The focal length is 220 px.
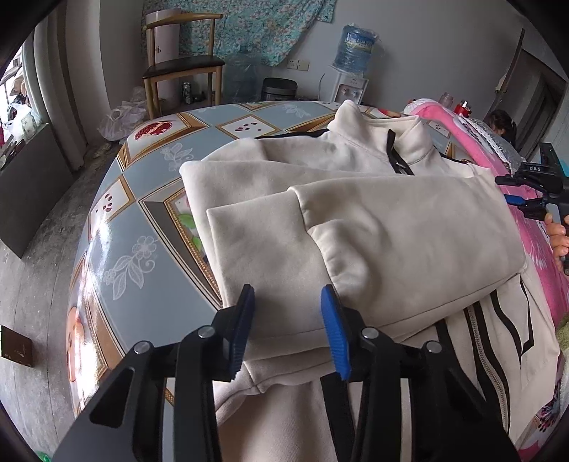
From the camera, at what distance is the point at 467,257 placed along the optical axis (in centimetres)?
14.7

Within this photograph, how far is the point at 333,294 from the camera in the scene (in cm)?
10.7

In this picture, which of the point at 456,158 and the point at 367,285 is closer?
the point at 367,285

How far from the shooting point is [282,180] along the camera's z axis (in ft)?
0.61

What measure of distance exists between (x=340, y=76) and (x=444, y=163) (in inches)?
53.49

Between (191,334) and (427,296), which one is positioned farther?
(427,296)

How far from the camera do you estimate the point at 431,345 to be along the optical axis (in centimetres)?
6.2

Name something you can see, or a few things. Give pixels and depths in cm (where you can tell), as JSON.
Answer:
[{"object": "cream zip-up jacket", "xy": [373, 220], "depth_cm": 15.4}, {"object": "blue patterned cloth", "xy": [149, 227], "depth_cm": 16.0}, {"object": "wooden chair", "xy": [181, 64], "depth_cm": 72.2}, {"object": "water dispenser", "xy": [352, 71]}]

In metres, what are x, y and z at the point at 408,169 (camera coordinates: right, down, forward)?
(0.172, -0.097, 0.257)

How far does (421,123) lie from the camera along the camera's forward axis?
0.26 metres

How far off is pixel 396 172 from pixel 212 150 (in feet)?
0.74

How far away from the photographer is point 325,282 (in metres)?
0.13

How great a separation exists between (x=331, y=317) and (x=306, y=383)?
54 mm

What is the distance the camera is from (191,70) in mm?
717

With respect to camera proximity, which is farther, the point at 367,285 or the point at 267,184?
the point at 267,184

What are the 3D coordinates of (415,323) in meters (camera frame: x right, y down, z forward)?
(0.089, 0.057, 0.123)

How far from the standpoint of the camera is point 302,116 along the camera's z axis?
0.31 meters

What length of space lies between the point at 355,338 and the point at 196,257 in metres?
0.12
